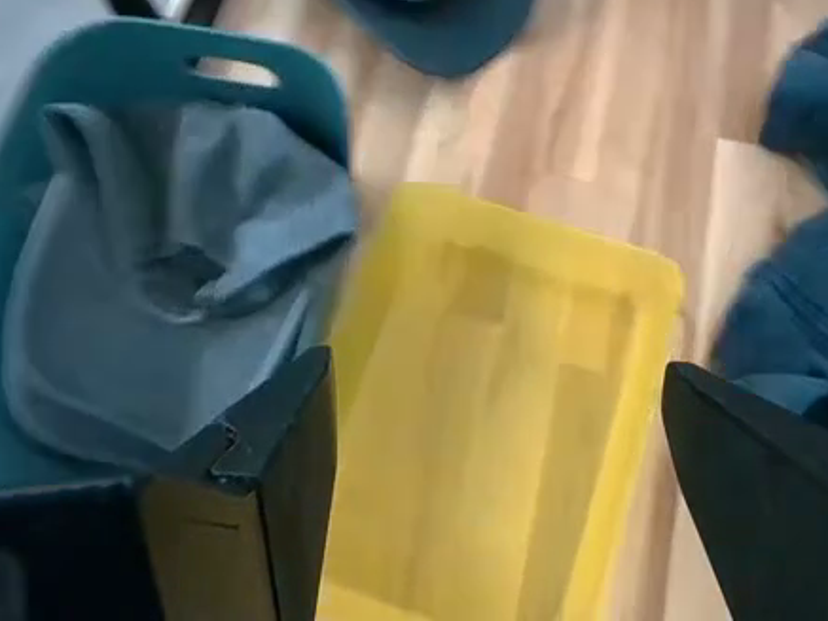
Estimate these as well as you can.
(1) If this image is rotated 90 degrees clockwise, would the grey hat end up above or below the gripper?
Solution: Above
(2) Measuring the gap starting at the grey hat and ending at the gripper, which direction would the ruler point, from the camera's view, left or right?
Solution: Right
